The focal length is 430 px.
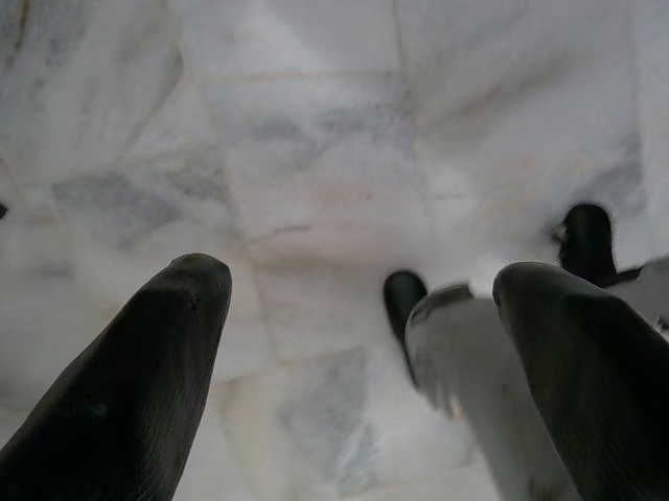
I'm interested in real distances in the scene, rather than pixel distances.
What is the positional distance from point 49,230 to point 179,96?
283mm

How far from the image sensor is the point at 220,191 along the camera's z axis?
623 millimetres

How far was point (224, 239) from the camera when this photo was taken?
63.1cm

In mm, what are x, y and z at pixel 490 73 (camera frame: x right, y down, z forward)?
(215, -252, 602)

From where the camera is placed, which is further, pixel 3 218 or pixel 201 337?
pixel 3 218

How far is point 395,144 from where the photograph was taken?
2.011 feet

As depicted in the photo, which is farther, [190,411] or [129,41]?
[129,41]

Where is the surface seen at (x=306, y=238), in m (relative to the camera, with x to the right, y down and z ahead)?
(-0.047, -0.018, 0.628)

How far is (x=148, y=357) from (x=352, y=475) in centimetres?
69.8

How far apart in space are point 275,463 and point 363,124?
1.763 feet

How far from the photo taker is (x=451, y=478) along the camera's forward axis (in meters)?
0.670

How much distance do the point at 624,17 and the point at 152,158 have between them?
70.0 centimetres

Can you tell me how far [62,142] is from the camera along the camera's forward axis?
62.2 cm

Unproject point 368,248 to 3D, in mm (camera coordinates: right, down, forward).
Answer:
(44, -3, 629)

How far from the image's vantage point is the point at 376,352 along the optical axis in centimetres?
64.5

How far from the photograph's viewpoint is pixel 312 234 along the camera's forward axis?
627 mm

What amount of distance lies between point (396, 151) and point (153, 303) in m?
0.574

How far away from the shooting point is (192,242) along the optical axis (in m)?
0.633

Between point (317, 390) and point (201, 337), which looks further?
point (317, 390)

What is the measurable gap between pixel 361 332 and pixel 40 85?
59.1cm

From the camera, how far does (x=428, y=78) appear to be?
603mm
